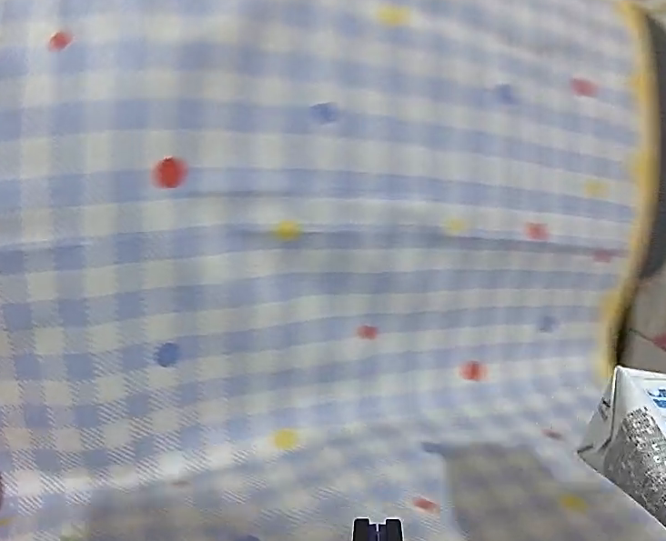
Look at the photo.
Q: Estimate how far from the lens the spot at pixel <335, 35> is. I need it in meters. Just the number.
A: 0.296
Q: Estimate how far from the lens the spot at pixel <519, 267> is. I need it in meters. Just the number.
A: 0.387
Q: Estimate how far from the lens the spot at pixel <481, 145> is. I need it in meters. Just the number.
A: 0.349
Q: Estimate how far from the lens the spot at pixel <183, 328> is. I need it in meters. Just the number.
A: 0.291
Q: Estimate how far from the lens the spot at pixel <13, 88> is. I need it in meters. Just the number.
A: 0.226
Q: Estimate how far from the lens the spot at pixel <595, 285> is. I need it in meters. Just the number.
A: 0.426
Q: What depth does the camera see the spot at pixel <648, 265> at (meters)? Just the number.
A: 0.441
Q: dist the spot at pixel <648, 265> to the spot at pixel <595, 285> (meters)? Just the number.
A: 0.066
